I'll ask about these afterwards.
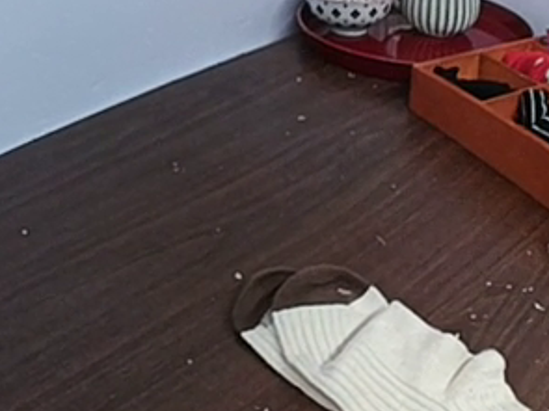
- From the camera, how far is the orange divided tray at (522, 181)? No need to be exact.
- ~498 mm
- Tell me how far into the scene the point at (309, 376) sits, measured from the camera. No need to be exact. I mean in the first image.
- ~343 mm
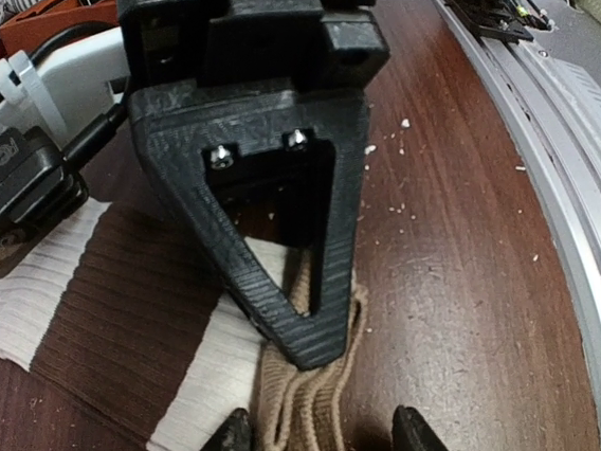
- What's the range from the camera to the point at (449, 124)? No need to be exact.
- ~186 mm
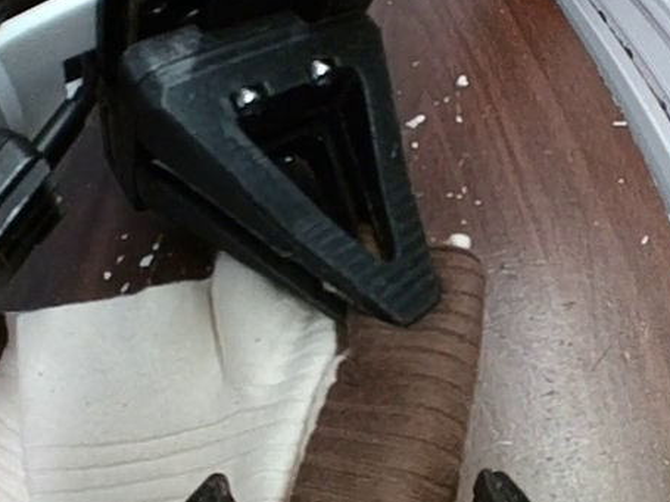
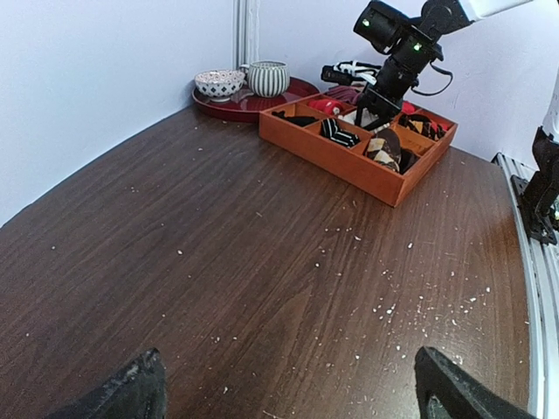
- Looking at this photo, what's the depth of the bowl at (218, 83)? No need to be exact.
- ~570 mm
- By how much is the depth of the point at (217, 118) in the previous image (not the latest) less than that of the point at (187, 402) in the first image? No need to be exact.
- 245 mm
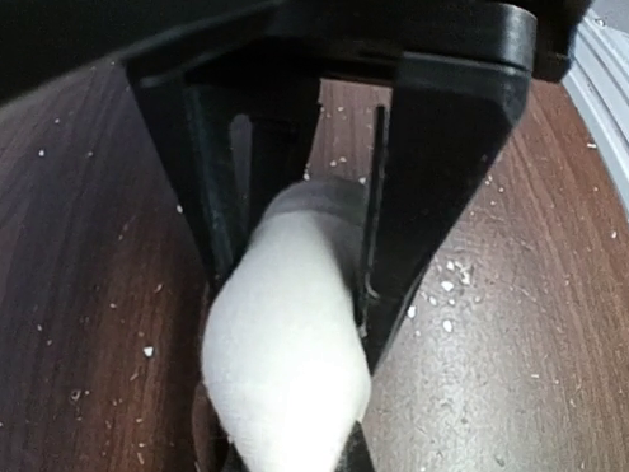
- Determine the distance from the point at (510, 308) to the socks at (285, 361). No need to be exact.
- ~96 mm
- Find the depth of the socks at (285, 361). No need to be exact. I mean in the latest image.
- ~77 mm
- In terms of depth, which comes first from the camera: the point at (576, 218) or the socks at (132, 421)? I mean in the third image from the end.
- the socks at (132, 421)
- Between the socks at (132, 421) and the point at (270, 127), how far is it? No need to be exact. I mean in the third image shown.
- ~89 mm
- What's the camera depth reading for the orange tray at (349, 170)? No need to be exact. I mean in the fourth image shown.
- ~413 mm
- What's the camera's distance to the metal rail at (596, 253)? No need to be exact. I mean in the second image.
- ~132 mm
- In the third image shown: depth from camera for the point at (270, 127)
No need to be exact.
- ~119 mm
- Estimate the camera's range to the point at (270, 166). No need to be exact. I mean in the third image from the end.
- ~103 mm
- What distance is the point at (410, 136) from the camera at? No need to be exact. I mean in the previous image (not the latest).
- ~479 mm
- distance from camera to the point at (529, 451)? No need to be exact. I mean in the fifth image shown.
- ~111 mm
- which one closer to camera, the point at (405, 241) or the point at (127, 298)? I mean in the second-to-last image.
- the point at (127, 298)
